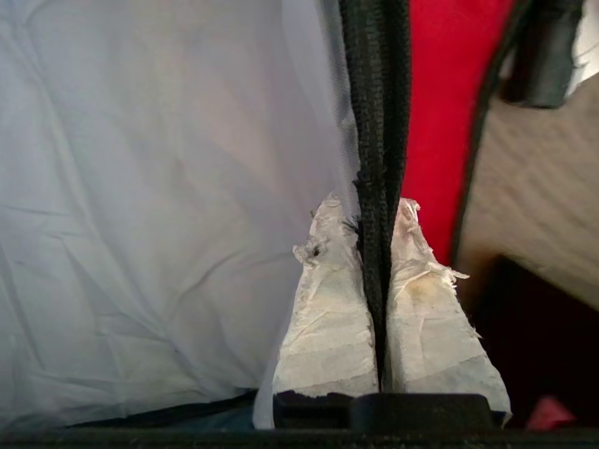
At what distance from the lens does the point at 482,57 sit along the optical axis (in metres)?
0.214

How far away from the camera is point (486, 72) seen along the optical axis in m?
0.218

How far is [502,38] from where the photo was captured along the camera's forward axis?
0.211m

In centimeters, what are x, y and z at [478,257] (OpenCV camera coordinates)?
(11.5, 2.2, 25.1)

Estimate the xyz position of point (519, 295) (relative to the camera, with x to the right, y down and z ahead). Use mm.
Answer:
(145, 47, 254)

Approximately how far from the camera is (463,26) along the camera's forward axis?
0.209m

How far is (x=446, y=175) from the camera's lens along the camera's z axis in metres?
0.236

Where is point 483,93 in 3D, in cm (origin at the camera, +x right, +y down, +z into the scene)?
(10.4, -7.5, 22.1)

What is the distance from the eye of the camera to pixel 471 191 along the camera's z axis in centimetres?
23.5

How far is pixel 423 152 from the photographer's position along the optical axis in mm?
231

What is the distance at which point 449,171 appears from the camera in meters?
0.235

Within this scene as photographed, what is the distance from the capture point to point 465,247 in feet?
0.818
